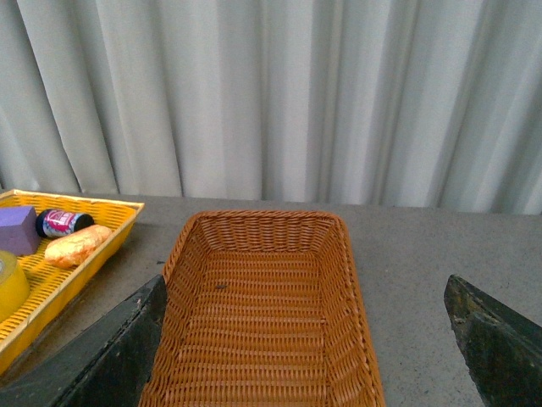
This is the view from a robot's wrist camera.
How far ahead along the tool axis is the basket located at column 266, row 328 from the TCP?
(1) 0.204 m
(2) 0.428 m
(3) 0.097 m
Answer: (1) 0.204 m
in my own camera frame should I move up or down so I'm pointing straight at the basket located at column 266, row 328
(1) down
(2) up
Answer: (1) down
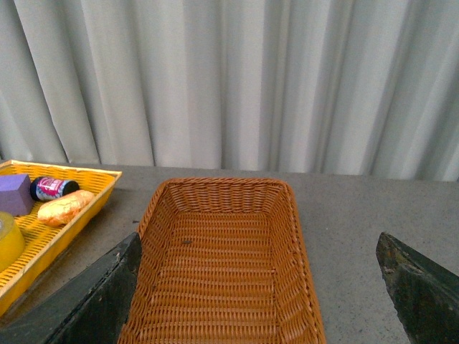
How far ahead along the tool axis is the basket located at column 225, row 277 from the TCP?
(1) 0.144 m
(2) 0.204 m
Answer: (2) 0.204 m
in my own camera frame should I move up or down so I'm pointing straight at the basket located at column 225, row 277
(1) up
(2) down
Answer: (2) down
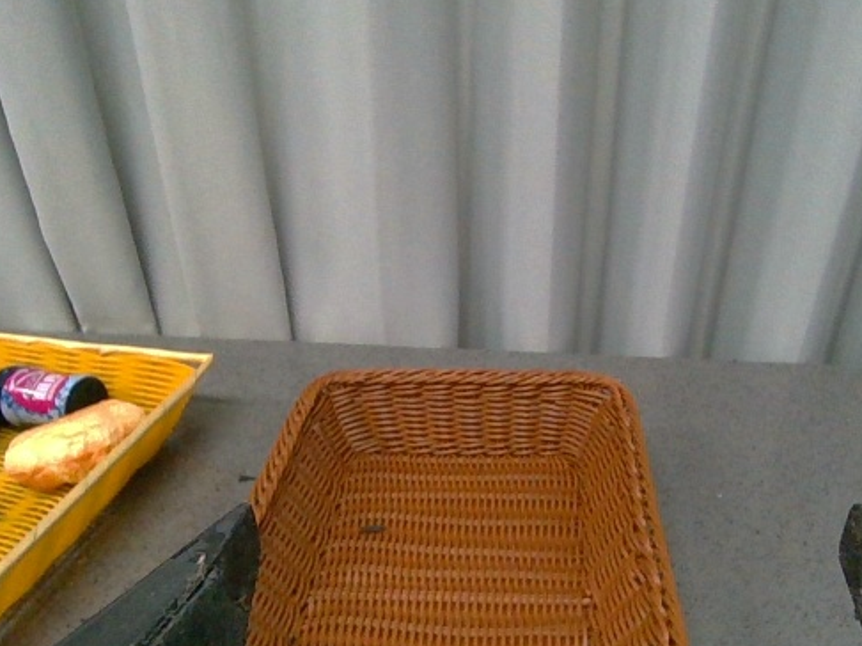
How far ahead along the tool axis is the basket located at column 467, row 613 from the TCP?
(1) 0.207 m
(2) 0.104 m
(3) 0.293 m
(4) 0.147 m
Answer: (1) 0.207 m
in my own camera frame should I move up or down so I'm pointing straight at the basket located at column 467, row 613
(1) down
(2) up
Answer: (1) down
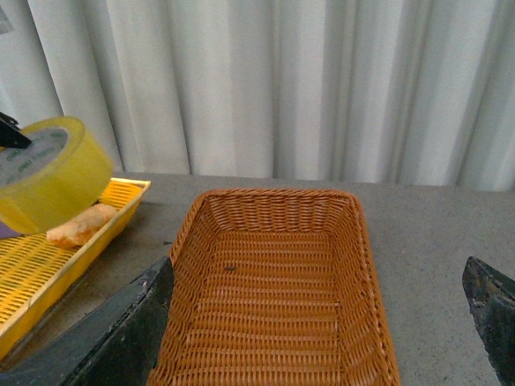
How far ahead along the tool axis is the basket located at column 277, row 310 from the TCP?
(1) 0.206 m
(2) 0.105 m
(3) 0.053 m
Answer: (1) 0.206 m
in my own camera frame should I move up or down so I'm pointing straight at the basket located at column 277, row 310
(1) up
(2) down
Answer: (2) down
